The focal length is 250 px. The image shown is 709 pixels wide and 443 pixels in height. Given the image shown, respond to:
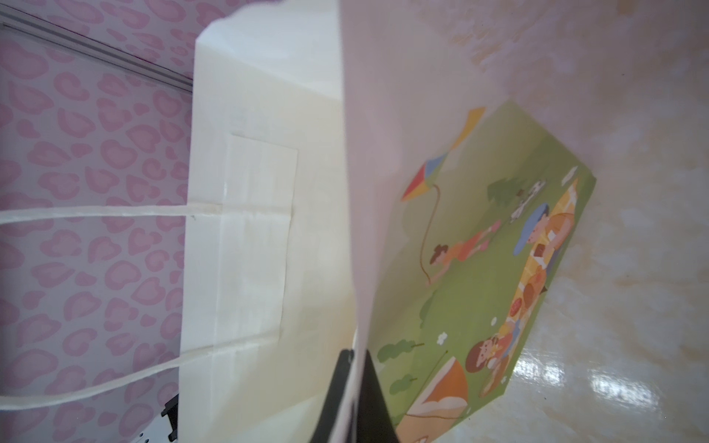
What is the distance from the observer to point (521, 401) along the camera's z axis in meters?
0.258

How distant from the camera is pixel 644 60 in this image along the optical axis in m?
0.202

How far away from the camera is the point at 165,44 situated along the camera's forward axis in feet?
2.033

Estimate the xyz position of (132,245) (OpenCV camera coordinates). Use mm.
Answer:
(-602, 60, 675)

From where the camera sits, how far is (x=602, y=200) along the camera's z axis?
0.718ft

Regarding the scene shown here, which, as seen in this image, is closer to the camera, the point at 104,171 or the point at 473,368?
the point at 473,368

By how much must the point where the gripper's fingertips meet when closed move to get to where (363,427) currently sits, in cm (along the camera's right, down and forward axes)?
(0.4, -0.3, -3.4)

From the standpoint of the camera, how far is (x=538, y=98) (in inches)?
9.64

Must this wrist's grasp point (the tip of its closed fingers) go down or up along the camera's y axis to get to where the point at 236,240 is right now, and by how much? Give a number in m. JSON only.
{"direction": "up", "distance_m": 0.038}

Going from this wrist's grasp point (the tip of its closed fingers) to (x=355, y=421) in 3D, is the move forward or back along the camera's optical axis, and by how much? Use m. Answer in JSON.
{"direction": "back", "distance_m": 0.029}

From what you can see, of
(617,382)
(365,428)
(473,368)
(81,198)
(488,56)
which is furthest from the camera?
(81,198)

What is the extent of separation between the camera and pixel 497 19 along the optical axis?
26.5cm

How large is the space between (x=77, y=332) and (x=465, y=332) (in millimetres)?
869

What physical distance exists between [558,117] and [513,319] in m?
0.183

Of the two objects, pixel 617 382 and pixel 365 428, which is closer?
pixel 365 428

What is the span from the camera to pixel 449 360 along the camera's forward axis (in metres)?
0.168

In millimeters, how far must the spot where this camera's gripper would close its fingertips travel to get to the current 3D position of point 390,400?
68

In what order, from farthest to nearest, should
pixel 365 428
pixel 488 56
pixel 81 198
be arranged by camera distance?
pixel 81 198
pixel 488 56
pixel 365 428

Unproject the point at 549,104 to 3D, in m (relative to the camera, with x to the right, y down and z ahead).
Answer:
(0.192, -0.107, 0.240)

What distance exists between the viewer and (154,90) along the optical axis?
72.1cm

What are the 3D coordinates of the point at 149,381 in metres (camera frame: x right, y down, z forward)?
(-0.575, 0.422, 0.698)

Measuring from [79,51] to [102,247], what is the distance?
445 millimetres

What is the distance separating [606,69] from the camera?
21.6 cm

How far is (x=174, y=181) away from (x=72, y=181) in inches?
8.22

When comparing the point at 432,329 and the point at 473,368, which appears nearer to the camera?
the point at 432,329

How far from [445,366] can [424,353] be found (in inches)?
1.26

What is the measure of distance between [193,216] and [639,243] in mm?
343
